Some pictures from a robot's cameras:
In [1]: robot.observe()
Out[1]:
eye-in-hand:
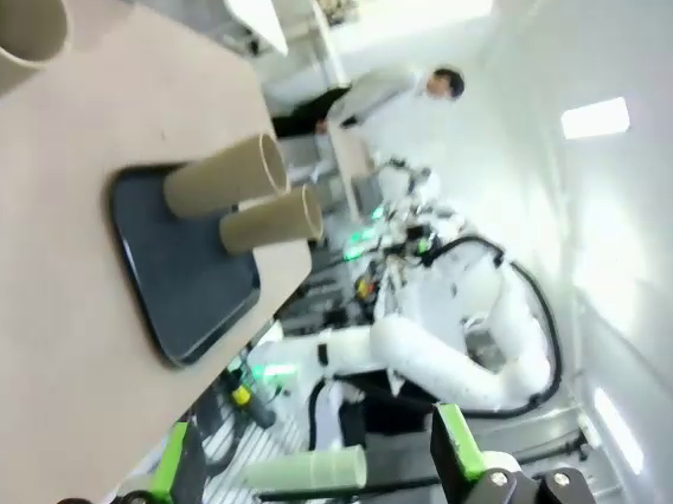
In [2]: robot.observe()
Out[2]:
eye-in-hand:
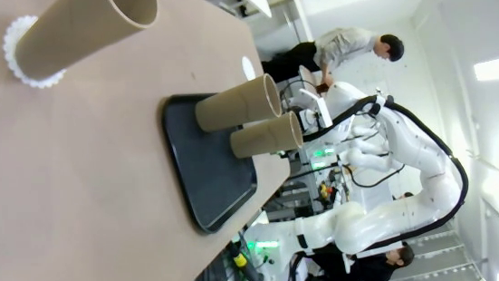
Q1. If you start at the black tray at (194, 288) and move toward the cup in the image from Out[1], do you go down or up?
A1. Up

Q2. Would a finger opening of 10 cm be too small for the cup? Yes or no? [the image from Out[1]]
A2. No

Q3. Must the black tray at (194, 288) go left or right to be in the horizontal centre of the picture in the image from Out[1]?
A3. Right

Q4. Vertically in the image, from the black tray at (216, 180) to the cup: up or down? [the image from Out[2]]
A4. Up

